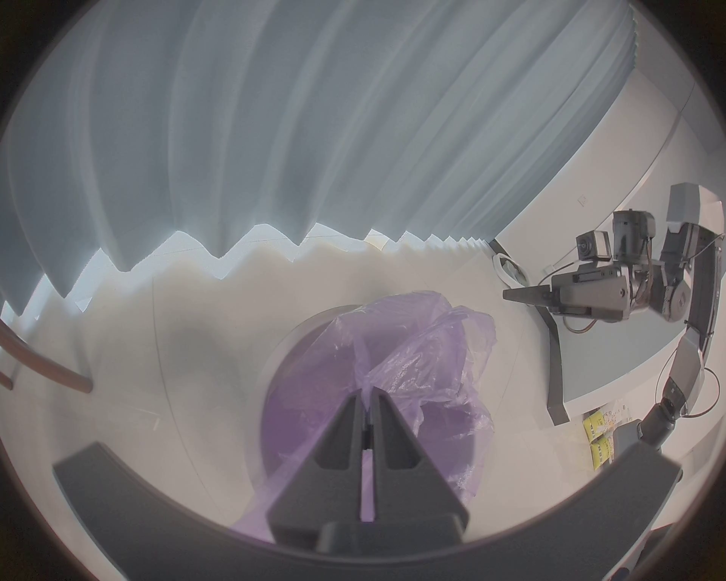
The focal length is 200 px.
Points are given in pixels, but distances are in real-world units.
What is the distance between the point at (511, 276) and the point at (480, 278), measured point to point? 0.508 metres.
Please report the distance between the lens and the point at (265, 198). 0.414 metres.
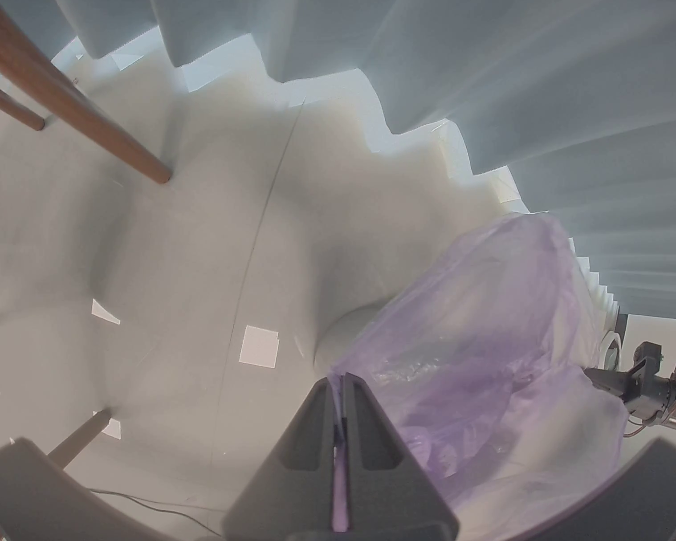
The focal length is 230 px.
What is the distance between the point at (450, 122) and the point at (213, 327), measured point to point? 0.614 metres.
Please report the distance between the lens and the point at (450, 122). 0.425 metres.
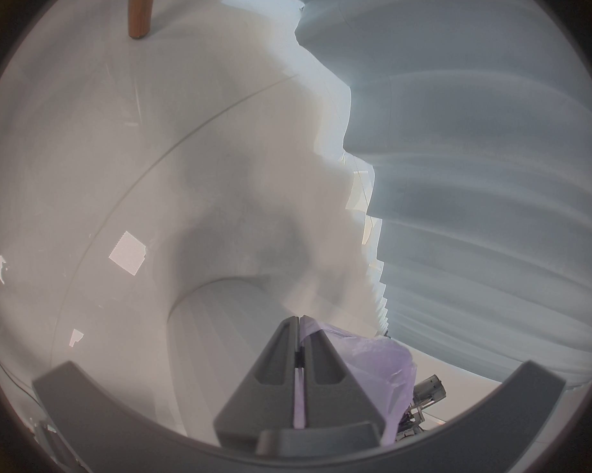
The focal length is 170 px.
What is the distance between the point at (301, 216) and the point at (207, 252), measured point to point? 0.174 metres.
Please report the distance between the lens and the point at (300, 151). 0.272 metres.
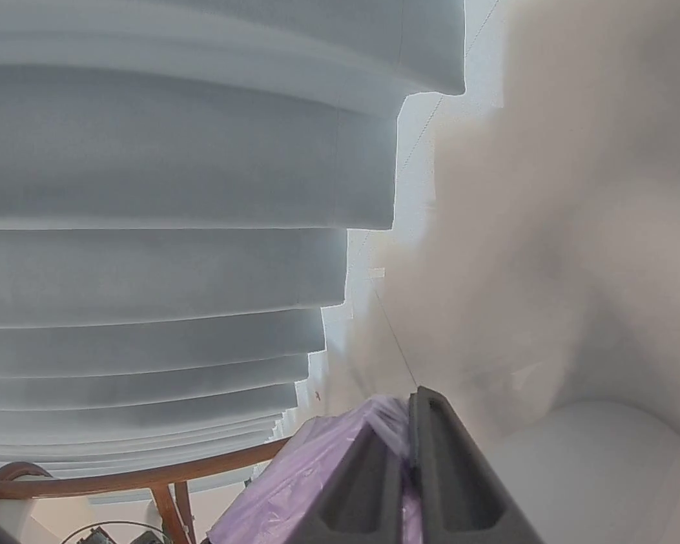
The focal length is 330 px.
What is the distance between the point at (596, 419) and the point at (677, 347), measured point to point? 0.084 metres.
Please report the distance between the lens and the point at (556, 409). 0.266 metres.
